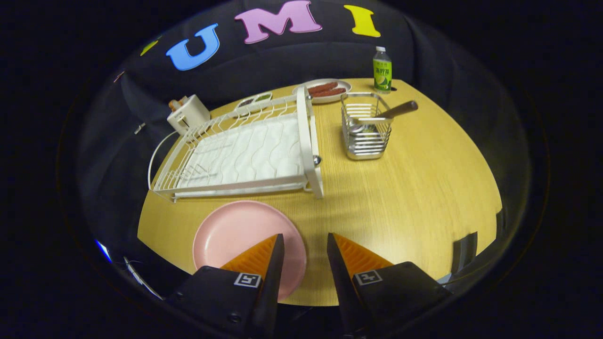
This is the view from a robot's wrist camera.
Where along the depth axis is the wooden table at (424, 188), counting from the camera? 0.204 metres
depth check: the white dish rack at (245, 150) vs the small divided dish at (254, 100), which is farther the small divided dish
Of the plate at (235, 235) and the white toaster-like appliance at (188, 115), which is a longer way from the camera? the white toaster-like appliance
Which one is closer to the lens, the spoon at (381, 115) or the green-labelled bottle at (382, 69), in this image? the spoon
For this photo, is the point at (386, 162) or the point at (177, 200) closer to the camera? the point at (386, 162)
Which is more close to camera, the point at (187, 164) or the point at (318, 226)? the point at (318, 226)
